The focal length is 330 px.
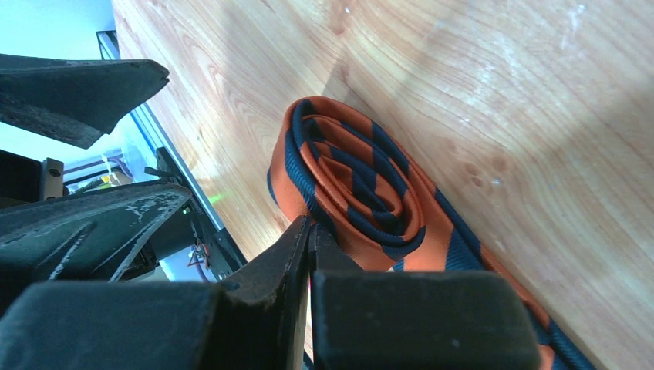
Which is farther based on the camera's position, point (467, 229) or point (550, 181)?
point (467, 229)

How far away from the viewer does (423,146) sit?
0.449ft

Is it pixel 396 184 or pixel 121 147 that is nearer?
pixel 396 184

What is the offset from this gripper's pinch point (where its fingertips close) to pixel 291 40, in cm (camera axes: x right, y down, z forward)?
(-1.1, -9.3, 2.5)

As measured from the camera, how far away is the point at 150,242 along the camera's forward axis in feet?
1.227

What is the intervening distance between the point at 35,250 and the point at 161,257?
276 mm

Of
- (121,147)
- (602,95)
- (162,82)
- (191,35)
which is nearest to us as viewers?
(602,95)

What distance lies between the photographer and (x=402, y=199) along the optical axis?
135 millimetres

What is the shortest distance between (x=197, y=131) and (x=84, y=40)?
31.2 centimetres

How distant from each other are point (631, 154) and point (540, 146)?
0.071 ft

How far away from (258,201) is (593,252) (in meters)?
0.224

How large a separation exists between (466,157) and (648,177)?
0.164 ft

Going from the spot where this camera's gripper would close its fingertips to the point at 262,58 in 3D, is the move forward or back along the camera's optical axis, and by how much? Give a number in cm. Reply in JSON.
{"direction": "forward", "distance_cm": 5.0}

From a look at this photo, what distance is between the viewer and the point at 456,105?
0.394 ft

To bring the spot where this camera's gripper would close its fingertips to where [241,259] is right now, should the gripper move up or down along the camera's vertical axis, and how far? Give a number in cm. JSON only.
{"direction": "down", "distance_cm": 6.8}

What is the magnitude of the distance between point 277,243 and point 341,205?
0.028 m

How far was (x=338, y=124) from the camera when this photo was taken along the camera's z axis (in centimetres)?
14.1

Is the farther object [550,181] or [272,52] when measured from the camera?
[272,52]

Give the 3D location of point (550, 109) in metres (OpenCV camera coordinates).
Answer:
(0.068, -0.022, 0.098)

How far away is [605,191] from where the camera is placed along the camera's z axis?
9.6cm

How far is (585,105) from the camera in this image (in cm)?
9.2

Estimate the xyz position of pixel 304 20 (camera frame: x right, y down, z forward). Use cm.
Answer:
(-1.0, -8.0, 16.2)

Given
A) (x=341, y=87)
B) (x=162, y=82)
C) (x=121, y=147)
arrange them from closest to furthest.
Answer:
(x=341, y=87), (x=162, y=82), (x=121, y=147)

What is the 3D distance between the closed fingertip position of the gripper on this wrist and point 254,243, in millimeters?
189

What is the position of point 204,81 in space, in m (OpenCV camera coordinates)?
(-0.098, -0.084, 0.272)

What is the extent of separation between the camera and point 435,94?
0.124 metres

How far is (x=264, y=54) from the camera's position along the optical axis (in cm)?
19.6
